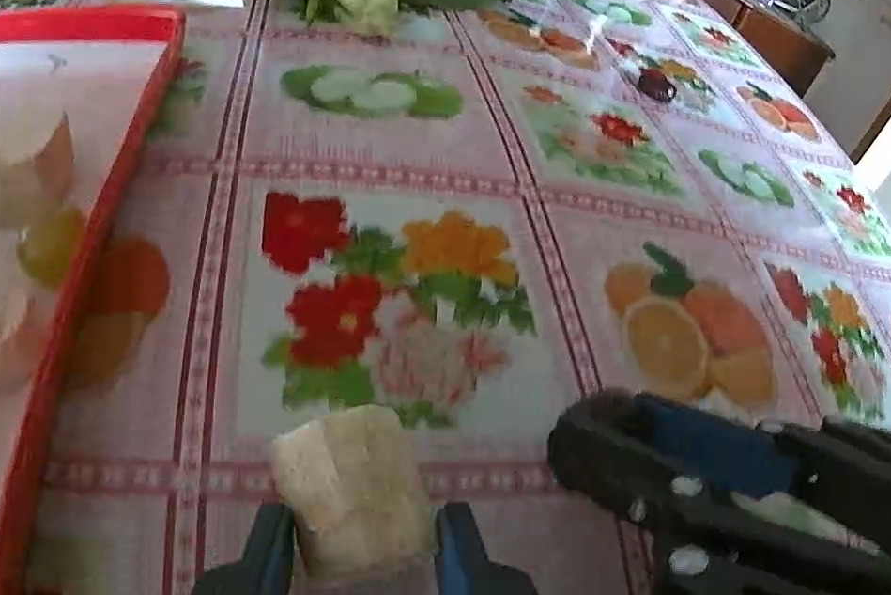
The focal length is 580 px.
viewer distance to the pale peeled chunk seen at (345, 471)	11 cm.
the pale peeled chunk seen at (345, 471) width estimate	3 cm.
